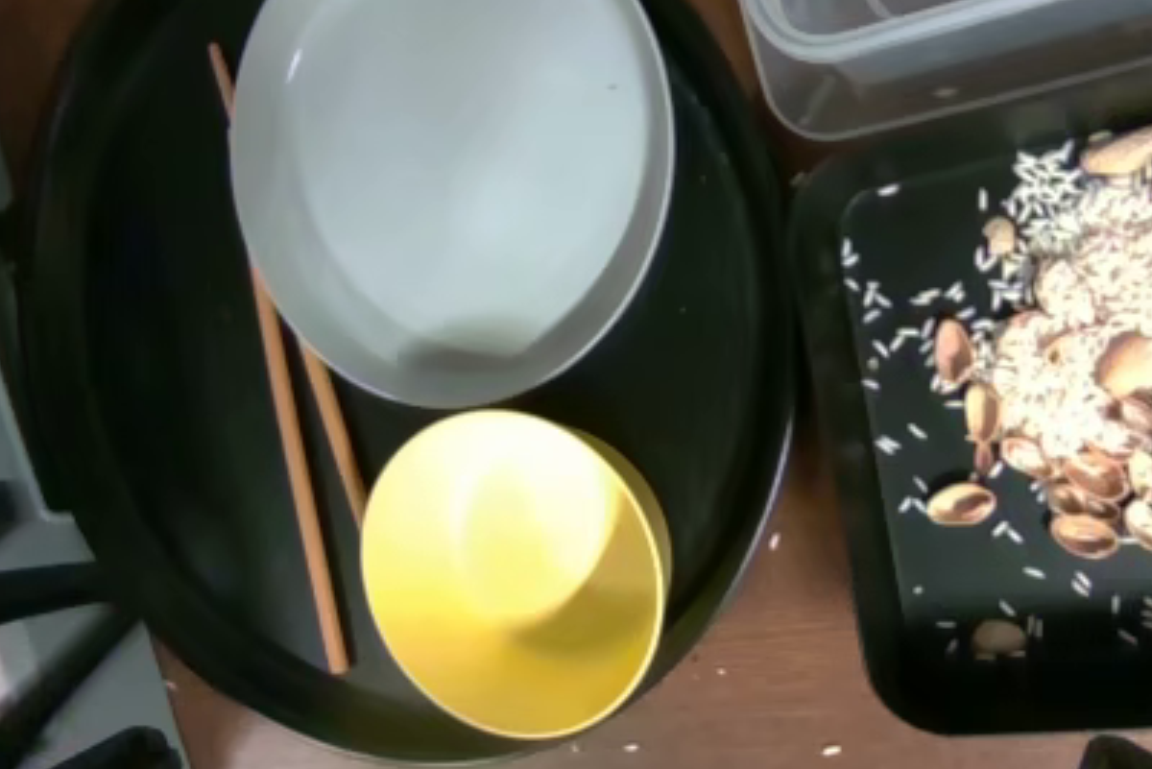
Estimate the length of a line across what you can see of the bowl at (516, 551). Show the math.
Real size ≈ 11.4 cm
Edges: (464, 720), (560, 430)
Size in pixels = sqrt((560 - 464)^2 + (720 - 430)^2) = 305 px
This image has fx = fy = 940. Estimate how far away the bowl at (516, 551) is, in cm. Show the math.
Depth = focal length * real size / size in pixels = 940 * 11.4 / 305 = 35.1 cm
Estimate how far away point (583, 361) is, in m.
0.358
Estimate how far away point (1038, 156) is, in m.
0.295
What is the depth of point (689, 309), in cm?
34.0
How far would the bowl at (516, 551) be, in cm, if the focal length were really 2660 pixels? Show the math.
Depth = focal length * real size / size in pixels = 2660 * 11.4 / 305 = 99.4 cm
